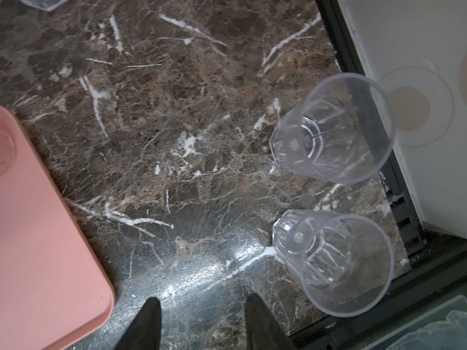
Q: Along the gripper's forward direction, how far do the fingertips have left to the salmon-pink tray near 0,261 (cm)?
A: Roughly 12.4 centimetres ahead of the tips.
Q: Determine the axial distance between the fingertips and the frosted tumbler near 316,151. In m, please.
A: Roughly 0.187 metres ahead of the tips.
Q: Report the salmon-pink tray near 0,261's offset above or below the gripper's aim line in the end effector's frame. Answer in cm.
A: The gripper should go 9.5 centimetres down.
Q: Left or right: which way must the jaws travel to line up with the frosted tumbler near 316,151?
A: Right!
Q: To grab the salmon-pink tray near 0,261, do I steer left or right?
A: For the salmon-pink tray near 0,261, it's left.
